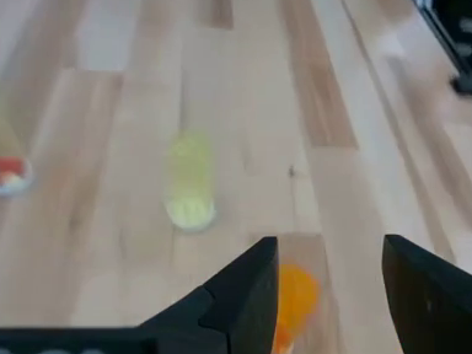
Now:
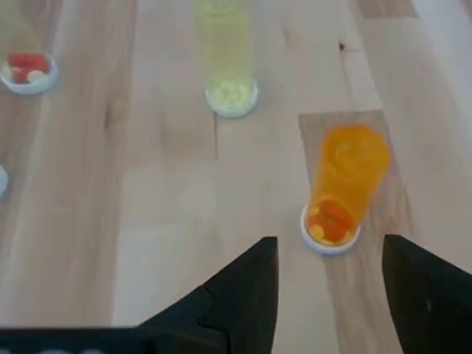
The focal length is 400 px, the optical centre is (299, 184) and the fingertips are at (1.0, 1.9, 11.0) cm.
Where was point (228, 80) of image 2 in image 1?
[188, 198]
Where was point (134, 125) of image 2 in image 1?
[96, 231]
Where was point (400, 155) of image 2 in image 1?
[334, 276]
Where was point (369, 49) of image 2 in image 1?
[315, 176]
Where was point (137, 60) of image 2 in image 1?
[107, 170]
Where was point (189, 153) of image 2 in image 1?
[146, 262]
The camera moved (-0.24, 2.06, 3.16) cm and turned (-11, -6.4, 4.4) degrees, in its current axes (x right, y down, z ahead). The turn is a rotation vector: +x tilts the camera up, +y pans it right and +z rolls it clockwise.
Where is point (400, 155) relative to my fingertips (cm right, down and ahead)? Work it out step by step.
Match in image 1: (334, 276)
Lens distortion: small
Corrected for the turn = (334, 276) rotated by (11, 6.4, -4.4) degrees = (382, 194)
Disparity in y = 194 - 155 = 39 px
Pixels from centre = 194 - 184 = 10 px
Depth = (focal length * move down - pixels from centre * move ahead) / disparity = (400 * 2.06 - 10 * 3.16) / 39 = (824 - 31.6) / 39 = 792.4 / 39 = 20.3 cm
Right of the camera = (x - centre x) * depth / focal length = (400 - 299) * 20.3 / 400 = 5.1 cm
Down from the camera = (y - centre y) * depth / focal length = (155 - 184) * 20.3 / 400 = -1.5 cm
From the fingertips = (right, down, depth) - fingertips = (5.1, -1.5, 20.3) - (1.0, 1.9, 11.0) = (4.1, -3.4, 9.3) cm
Between the fingers? no
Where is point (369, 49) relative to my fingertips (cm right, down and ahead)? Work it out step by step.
Match in image 1: (315, 176)
Lens distortion: small
Corrected for the turn = (315, 176) rotated by (11, 6.4, -4.4) degrees = (357, 94)
Disparity in y = 94 - 49 = 45 px
Pixels from centre = 94 - 184 = -90 px
Depth = (focal length * move down - pixels from centre * move ahead) / disparity = (400 * 2.06 - (-90) * 3.16) / 45 = (824 - (-284.4)) / 45 = 1108.4 / 45 = 24.6 cm
Right of the camera = (x - centre x) * depth / focal length = (369 - 299) * 24.6 / 400 = 4.3 cm
Down from the camera = (y - centre y) * depth / focal length = (49 - 184) * 24.6 / 400 = -8.3 cm
From the fingertips = (right, down, depth) - fingertips = (4.3, -8.3, 24.6) - (1.0, 1.9, 11.0) = (3.3, -10.2, 13.6) cm
Between the fingers? no
